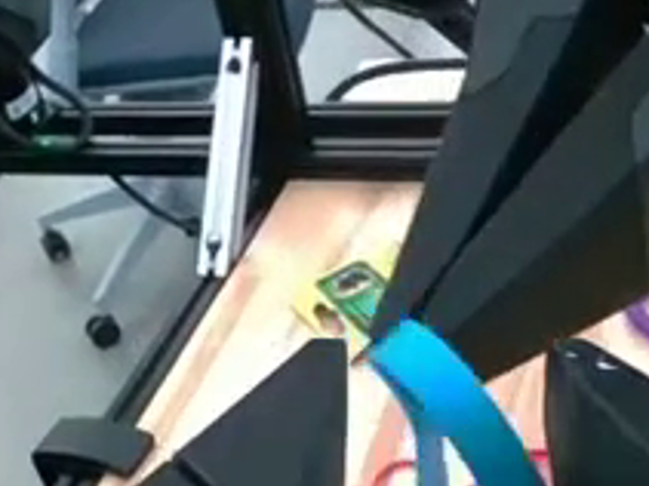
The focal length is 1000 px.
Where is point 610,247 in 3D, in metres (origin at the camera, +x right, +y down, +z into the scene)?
(0.036, 0.000, 0.123)

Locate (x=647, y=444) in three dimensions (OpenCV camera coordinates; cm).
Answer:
(2.5, 1.5, 7.6)

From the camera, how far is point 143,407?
0.535 meters

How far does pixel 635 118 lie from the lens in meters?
0.121

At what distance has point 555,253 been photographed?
0.120 metres

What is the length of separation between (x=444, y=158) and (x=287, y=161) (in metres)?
0.565

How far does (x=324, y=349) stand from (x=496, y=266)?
3.0 cm

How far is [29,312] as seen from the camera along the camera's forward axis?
211.6 centimetres

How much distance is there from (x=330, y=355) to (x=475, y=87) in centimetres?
5.1

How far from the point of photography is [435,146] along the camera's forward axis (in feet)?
2.214

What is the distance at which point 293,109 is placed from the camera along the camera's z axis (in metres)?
0.676

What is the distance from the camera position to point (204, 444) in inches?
3.02

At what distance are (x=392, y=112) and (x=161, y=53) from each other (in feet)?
3.527

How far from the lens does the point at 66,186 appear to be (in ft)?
8.315
